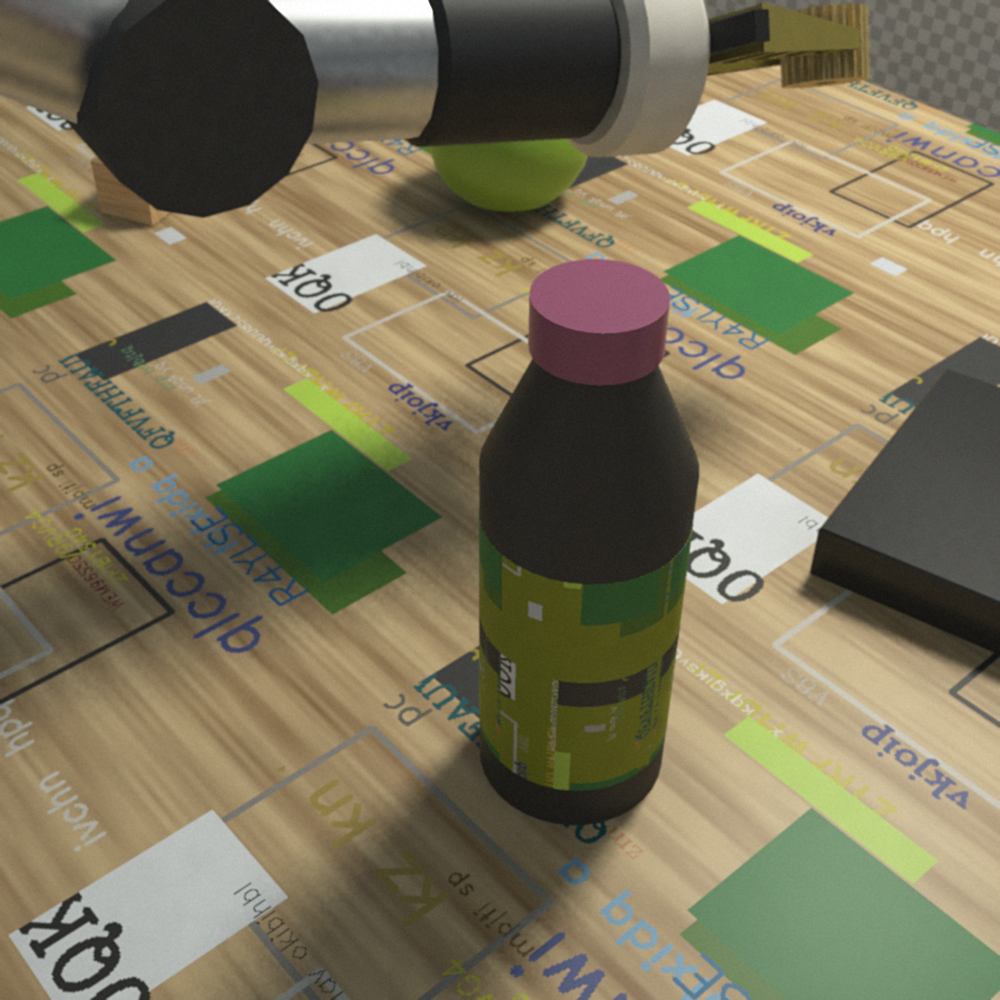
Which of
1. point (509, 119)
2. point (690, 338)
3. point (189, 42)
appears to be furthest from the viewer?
point (690, 338)

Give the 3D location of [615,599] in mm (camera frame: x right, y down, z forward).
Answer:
(27, 23, 315)

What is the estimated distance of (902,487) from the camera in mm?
448

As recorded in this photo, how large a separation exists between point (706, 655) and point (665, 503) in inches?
4.87

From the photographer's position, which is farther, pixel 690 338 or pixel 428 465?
pixel 690 338

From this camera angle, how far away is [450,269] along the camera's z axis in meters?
0.591

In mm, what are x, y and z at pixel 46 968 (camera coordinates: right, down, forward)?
(-111, 114, 335)

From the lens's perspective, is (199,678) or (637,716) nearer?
(637,716)

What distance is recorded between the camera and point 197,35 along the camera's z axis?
0.333m

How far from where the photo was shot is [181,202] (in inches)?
13.99

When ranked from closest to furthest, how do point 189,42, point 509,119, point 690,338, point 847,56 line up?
point 189,42
point 509,119
point 847,56
point 690,338

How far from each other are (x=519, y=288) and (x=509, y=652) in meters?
0.274

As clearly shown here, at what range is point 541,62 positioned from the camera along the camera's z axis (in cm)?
38.9

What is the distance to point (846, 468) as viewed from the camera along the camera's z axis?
48.8cm

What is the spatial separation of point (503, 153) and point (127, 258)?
0.555ft

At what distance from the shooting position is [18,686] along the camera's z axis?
40.5cm

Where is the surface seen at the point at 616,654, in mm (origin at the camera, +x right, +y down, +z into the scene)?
(28, 37, 327)

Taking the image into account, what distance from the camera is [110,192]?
2.015 ft

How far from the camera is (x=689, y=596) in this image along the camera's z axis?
1.433ft

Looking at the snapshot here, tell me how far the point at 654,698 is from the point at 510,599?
0.168 ft

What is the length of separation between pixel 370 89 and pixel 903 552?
21.1cm

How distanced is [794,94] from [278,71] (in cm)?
45.2

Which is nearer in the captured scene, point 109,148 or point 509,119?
point 109,148
